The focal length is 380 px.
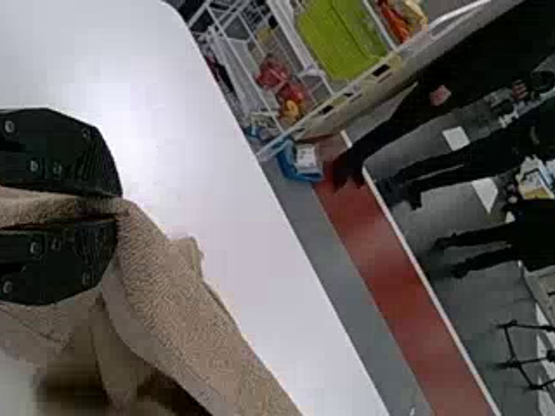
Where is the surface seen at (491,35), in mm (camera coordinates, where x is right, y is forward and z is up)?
(1154, 2111, 937)

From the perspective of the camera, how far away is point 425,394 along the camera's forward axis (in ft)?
7.762

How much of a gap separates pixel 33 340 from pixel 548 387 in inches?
205.65

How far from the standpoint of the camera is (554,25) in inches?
79.37

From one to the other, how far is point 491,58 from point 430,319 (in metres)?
1.822

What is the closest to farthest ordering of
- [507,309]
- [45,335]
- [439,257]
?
[45,335], [439,257], [507,309]

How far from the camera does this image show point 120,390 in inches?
12.54

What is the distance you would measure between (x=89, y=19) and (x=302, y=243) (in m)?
1.722

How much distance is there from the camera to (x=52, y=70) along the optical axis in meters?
0.422

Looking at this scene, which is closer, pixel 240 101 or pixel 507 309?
pixel 240 101

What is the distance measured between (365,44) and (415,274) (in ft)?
6.862

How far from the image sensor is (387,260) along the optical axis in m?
2.780

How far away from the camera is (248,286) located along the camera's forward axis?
1.662 ft

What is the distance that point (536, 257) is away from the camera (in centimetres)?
316.7

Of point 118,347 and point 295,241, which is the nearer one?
point 118,347

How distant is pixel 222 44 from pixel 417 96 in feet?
4.032

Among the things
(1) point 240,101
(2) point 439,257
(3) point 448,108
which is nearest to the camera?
(1) point 240,101

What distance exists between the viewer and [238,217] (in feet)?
1.804

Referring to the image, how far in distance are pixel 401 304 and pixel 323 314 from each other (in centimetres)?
224.7

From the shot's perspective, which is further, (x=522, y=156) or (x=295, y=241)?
(x=522, y=156)

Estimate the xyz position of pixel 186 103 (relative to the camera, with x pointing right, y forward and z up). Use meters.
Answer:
(-0.143, 0.575, 0.164)

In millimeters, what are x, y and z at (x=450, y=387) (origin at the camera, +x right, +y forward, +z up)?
(1166, 2639, -1223)

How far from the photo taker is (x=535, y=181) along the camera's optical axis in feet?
28.299
